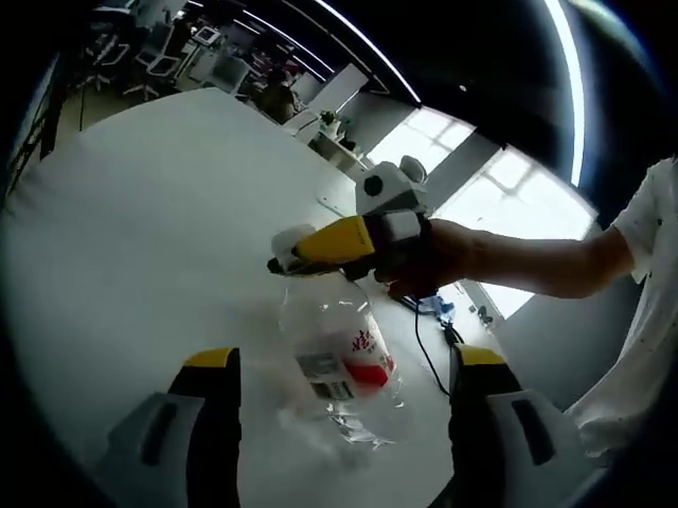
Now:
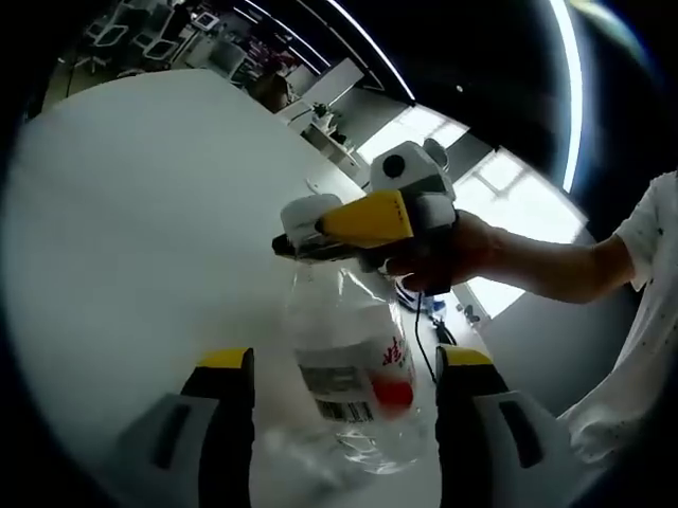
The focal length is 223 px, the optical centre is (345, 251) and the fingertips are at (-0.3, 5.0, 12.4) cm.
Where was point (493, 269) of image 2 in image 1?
[477, 270]
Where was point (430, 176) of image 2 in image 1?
[404, 192]
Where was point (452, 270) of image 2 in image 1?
[436, 274]
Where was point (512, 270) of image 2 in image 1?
[498, 270]
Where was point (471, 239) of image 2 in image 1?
[448, 244]
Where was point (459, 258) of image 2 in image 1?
[443, 262]
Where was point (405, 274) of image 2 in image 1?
[390, 281]
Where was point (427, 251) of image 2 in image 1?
[402, 259]
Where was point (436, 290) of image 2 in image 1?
[424, 293]
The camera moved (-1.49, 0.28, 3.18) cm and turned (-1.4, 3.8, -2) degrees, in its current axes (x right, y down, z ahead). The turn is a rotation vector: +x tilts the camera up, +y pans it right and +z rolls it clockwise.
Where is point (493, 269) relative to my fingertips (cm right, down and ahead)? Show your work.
Same point in image 1: (477, 270)
Lens distortion: too large to triangulate
Depth ≈ 19.3 cm
Right of the camera ≈ 15.3 cm
Down from the camera ≈ 1.8 cm
Offset = (right, down, depth) − fingertips = (15.3, 1.8, 19.3) − (-0.3, 5.0, 12.4) = (15.6, -3.2, 6.9) cm
Is that point where the fingertips would close? no
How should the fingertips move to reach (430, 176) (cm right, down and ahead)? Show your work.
Same point in image 1: (404, 192)
Lens distortion: too large to triangulate
Depth ≈ 17.5 cm
Right of the camera ≈ 7.4 cm
Down from the camera ≈ -6.5 cm
Offset = (right, down, depth) − fingertips = (7.4, -6.5, 17.5) − (-0.3, 5.0, 12.4) = (7.7, -11.5, 5.1) cm
Is that point where the fingertips would close? no
